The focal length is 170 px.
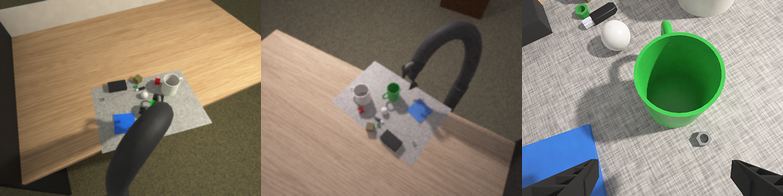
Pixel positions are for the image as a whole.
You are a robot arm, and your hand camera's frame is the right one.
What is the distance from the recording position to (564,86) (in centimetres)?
24.6

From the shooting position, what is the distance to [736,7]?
0.841ft

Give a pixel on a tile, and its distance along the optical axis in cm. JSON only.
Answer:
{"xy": [560, 156], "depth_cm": 21.4}

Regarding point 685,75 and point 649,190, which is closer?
point 649,190

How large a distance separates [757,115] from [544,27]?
0.319 m

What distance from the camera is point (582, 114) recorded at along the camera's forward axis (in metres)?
0.233

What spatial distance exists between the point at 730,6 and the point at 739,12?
16mm

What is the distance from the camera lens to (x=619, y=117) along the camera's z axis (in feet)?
0.747

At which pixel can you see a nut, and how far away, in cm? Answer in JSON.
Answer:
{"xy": [707, 136], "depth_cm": 20.5}

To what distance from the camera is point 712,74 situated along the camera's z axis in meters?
0.161

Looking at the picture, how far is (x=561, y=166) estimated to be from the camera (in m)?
0.211

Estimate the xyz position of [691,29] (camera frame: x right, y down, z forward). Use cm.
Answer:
(5.7, -10.0, 25.3)

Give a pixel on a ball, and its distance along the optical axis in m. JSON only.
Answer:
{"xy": [615, 35], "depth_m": 0.219}

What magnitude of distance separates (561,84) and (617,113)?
3.73 inches

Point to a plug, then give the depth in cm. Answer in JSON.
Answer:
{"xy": [600, 15], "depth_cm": 25.9}

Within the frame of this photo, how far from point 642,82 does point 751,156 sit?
154 millimetres

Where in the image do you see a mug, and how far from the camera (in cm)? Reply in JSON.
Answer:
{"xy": [678, 76], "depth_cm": 23.1}

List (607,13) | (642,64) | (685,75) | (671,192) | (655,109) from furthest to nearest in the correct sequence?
1. (607,13)
2. (685,75)
3. (671,192)
4. (642,64)
5. (655,109)

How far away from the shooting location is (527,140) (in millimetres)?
230

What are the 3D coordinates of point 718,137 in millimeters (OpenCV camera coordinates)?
(81, 48, 211)

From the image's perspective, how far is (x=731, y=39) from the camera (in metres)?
0.243

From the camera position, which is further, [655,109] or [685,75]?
[685,75]
